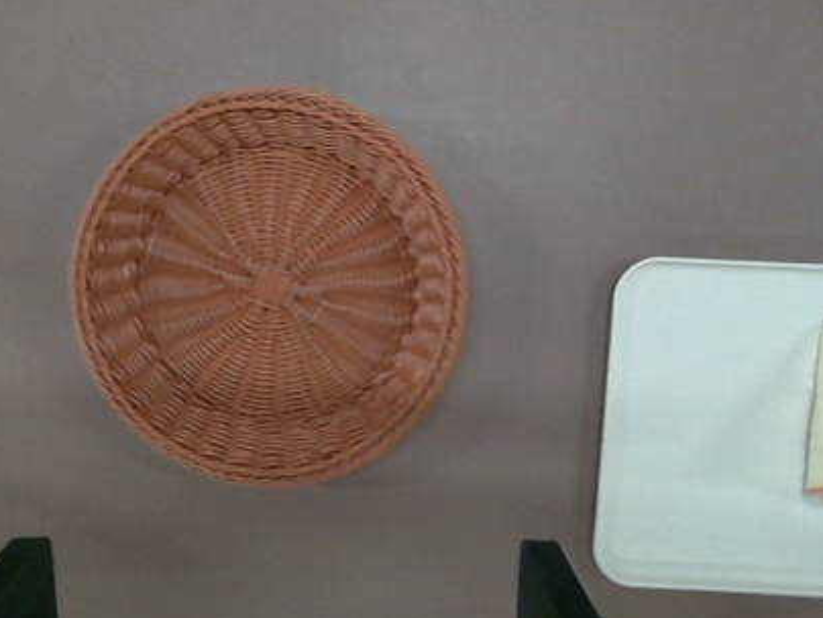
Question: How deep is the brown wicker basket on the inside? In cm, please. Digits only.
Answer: 4.5

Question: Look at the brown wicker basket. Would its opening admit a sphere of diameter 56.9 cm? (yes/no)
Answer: No

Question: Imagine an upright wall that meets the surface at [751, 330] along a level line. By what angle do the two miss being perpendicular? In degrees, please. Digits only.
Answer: 1

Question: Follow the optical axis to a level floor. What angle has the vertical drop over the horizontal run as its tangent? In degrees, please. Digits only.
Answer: 84

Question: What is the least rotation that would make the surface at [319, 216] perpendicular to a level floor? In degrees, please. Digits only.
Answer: 89

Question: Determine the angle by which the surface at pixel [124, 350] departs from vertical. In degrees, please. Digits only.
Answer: 35

